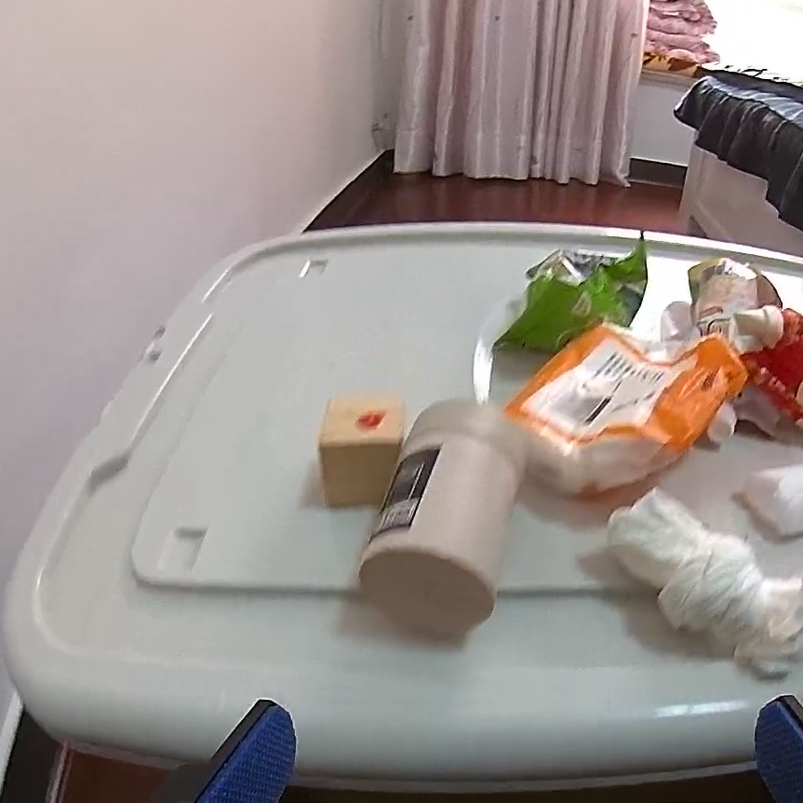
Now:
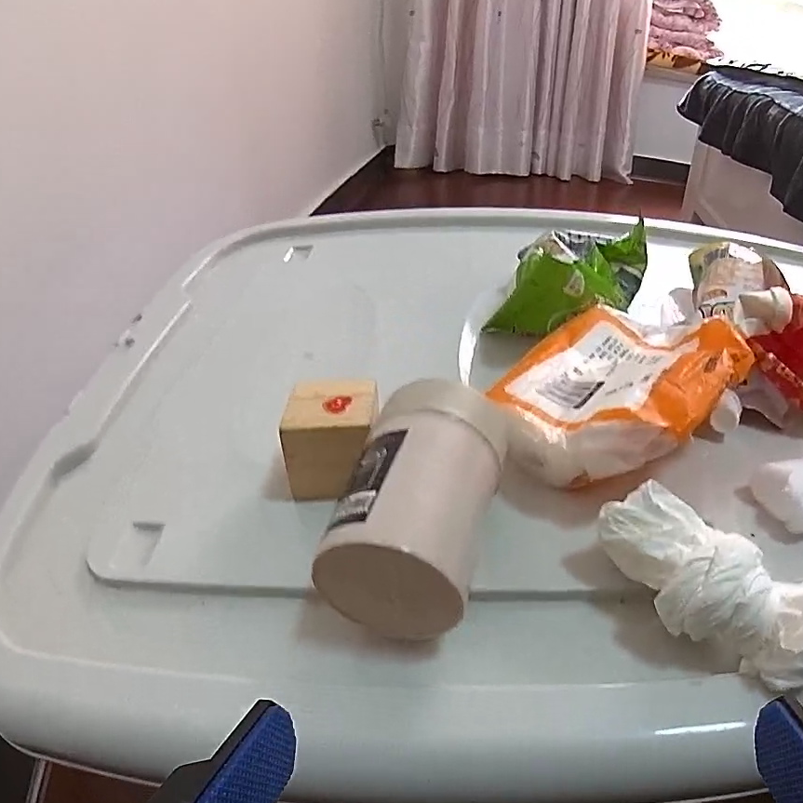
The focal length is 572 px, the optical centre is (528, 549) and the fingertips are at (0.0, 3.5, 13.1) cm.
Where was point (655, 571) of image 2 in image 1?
[659, 570]
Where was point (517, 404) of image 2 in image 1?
[533, 420]
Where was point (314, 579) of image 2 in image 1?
[360, 580]
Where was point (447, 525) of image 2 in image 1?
[478, 532]
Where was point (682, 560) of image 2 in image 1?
[682, 561]
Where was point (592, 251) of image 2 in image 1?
[597, 271]
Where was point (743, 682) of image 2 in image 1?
[737, 667]
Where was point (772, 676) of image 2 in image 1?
[762, 662]
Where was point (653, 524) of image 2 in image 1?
[657, 529]
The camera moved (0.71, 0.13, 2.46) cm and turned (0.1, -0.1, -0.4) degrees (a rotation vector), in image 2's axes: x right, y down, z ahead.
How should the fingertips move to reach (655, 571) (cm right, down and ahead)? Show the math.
Same point in image 1: (659, 570)
Lens distortion: small
Corrected for the turn = (659, 570) rotated by (-0.1, 0.1, 0.4) degrees = (660, 572)
Shift in x = 660 - 655 = 5 px, too small to triangulate
Estimated depth ≈ 18.0 cm
Right of the camera = (x - centre x) * depth / focal length = (655 - 528) * 18.0 / 572 = 4.0 cm
Down from the camera = (y - centre y) * depth / focal length = (571 - 549) * 18.0 / 572 = 0.7 cm
Offset = (right, down, depth) - fingertips = (4.0, 0.7, 18.0) - (0.0, 3.5, 13.1) = (4.0, -2.8, 4.9) cm
If I closed now, would that point be between the fingertips? no
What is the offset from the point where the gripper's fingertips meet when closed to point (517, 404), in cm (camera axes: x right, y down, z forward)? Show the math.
Same point in image 1: (533, 420)
Lens distortion: small
Corrected for the turn = (533, 420) rotated by (-0.1, 0.1, 0.4) degrees = (535, 421)
Shift in x = 535 - 517 = 18 px
Pixels from centre = 535 - 528 = 7 px
Depth = (focal length * move right - pixels from centre * move ahead) / shift = (572 * 0.71 - 7 * 2.46) / 18 = (406.12 - 17.22) / 18 = 388.9 / 18 = 21.6 cm
Right of the camera = (x - centre x) * depth / focal length = (517 - 528) * 21.6 / 572 = -0.4 cm
Down from the camera = (y - centre y) * depth / focal length = (404 - 549) * 21.6 / 572 = -5.5 cm
Offset = (right, down, depth) - fingertips = (-0.4, -5.5, 21.6) - (0.0, 3.5, 13.1) = (-0.4, -9.0, 8.5) cm
If I closed now, would that point be between the fingertips? no
